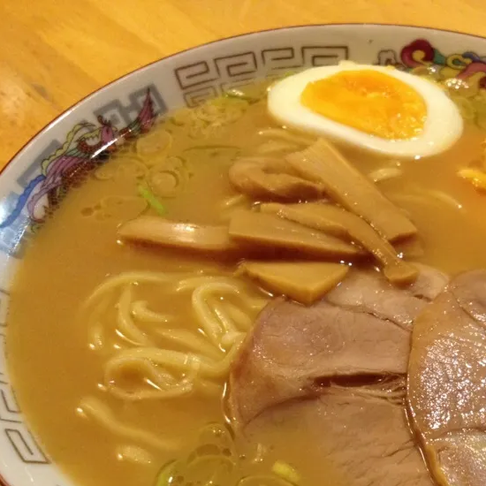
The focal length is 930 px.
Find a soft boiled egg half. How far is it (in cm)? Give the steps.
Pixel: (368, 110)
Edges: (269, 92), (463, 125)
Span in pixels = sqrt((463 - 269)^2 + (125 - 92)^2) = 197 px
Real span ≈ 5.7 cm
Depth = focal length * real span / span in pixels = 930 * 5.7 / 197 = 26.9 cm
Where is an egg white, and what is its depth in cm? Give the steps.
Pixel: (320, 125)
Edges: (267, 97), (463, 127)
Span in pixels = sqrt((463 - 267)^2 + (127 - 97)^2) = 198 px
Real span ≈ 5.7 cm
Depth = focal length * real span / span in pixels = 930 * 5.7 / 198 = 26.8 cm
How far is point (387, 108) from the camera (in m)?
0.269
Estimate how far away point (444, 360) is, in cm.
20.2
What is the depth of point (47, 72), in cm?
30.1
